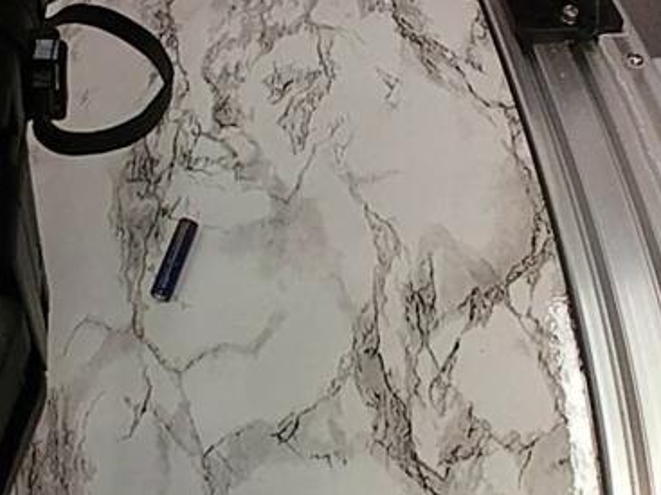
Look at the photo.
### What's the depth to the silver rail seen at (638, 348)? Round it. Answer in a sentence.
It's 24cm away.

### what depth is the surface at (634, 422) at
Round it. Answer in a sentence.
Its depth is about 22cm.

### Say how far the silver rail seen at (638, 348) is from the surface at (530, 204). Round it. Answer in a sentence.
I'd say 8cm.

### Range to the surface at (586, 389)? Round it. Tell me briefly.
Close to 23cm.

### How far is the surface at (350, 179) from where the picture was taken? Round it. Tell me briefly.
Somewhere near 31cm.

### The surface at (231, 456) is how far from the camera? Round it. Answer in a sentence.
Its depth is about 24cm.

